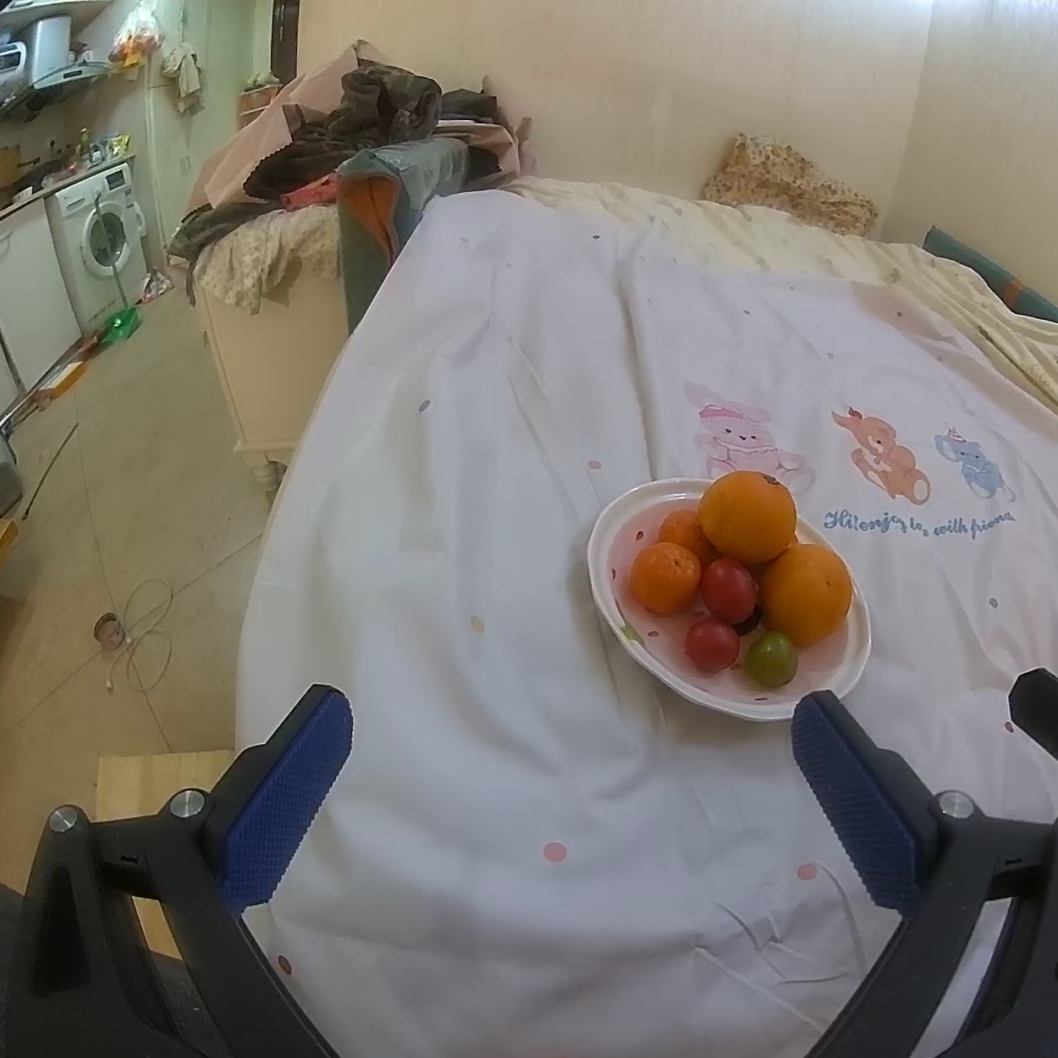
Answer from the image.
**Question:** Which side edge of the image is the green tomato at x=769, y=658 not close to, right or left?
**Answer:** left

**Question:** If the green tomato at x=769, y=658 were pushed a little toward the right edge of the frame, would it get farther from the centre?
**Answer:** yes

